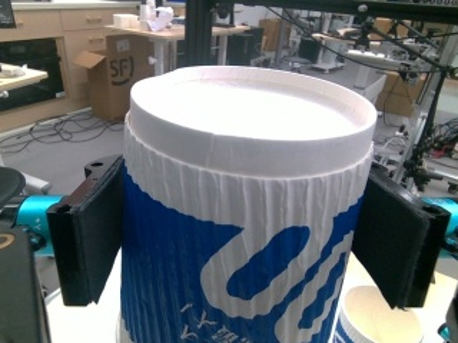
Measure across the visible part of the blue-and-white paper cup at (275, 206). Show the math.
Physical span ≈ 5.7 cm
Edges: (126, 203), (358, 208)
Apparent span = √((358 − 126)² + (208 − 203)²) = 232 px
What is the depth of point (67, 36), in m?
2.358
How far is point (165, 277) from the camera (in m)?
0.074
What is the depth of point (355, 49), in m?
1.306
